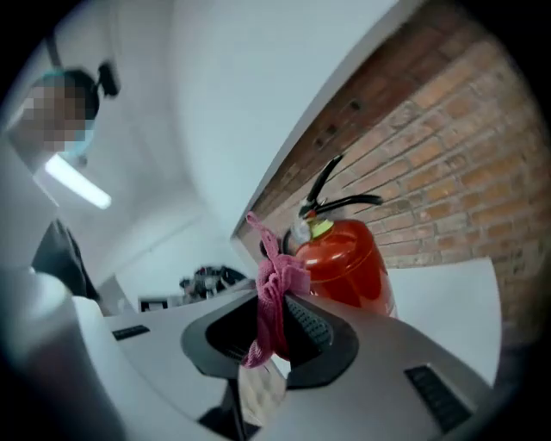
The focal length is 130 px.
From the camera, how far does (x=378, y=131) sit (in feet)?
0.906

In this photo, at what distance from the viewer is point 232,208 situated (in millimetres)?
1232

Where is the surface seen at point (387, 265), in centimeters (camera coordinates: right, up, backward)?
(52.9, -17.5, -46.6)

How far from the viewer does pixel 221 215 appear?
6.013 ft

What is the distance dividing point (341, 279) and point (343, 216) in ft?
1.586

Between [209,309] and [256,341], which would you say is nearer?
[209,309]

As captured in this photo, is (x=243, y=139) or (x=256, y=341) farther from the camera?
(x=243, y=139)

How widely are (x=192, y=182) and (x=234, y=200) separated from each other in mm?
1975

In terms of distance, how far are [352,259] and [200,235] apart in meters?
2.578

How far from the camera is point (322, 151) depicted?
1.505 ft

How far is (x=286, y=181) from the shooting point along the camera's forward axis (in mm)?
711

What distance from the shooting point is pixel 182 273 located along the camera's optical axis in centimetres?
194.4

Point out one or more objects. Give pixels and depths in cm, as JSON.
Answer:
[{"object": "cloth", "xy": [275, 285], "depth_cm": 9.9}]

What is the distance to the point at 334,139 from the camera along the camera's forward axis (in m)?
0.395

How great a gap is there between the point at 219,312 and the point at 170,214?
282.3 cm

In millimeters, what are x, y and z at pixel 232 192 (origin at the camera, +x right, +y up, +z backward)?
(-321, 281, -1012)

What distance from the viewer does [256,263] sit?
94.45 inches

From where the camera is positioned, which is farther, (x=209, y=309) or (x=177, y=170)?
(x=177, y=170)
